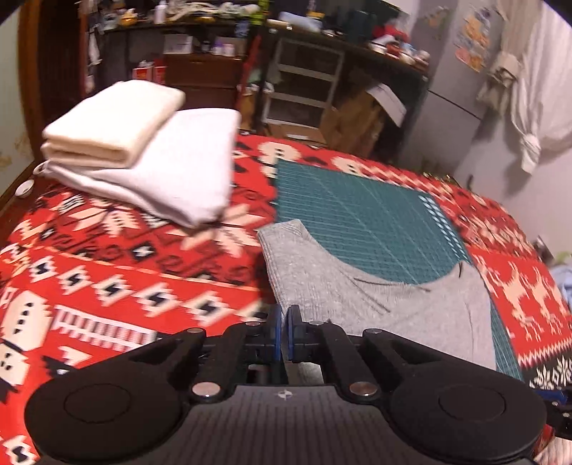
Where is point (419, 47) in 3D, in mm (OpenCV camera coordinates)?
(852, -1291, 1161)

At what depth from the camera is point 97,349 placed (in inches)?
5.82

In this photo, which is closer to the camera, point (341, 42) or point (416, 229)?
point (416, 229)

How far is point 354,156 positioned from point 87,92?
186.1cm

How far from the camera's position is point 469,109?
1248mm

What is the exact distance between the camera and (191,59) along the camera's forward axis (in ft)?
4.06

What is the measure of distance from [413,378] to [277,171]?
1.077 ft

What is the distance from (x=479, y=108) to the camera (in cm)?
122.3

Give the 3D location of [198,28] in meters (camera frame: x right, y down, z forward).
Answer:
(-0.542, -1.373, 1.154)

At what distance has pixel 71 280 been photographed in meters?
0.17

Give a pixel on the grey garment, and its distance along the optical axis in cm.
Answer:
(386, 307), 22.7 cm

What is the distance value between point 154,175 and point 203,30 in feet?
5.33

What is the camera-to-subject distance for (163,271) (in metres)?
0.21

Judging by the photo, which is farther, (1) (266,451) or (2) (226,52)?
(2) (226,52)

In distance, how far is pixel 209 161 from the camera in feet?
0.93

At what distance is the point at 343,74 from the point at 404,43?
51.2cm

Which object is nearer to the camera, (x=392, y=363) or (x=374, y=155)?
(x=392, y=363)

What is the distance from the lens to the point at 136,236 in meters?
0.22
